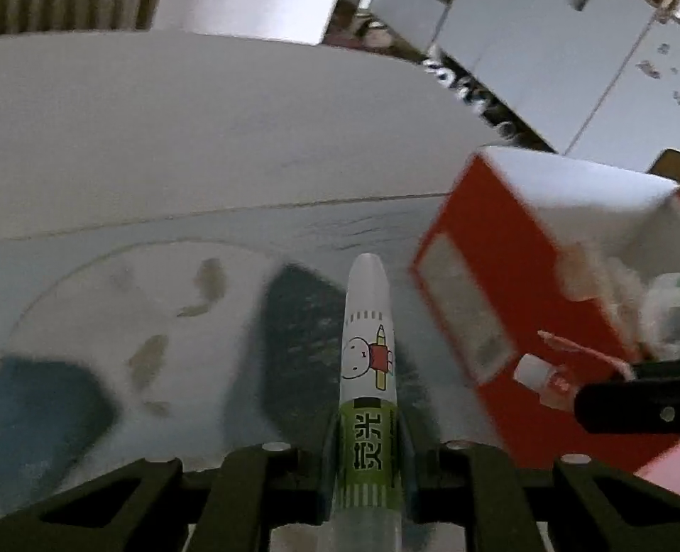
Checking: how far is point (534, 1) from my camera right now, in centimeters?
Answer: 202.4
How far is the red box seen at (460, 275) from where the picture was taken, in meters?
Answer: 0.332
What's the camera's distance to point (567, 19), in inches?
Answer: 75.4
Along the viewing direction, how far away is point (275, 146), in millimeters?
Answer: 431
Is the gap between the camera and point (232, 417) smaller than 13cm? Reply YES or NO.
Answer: NO
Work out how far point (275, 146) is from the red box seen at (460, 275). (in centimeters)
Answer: 19.5
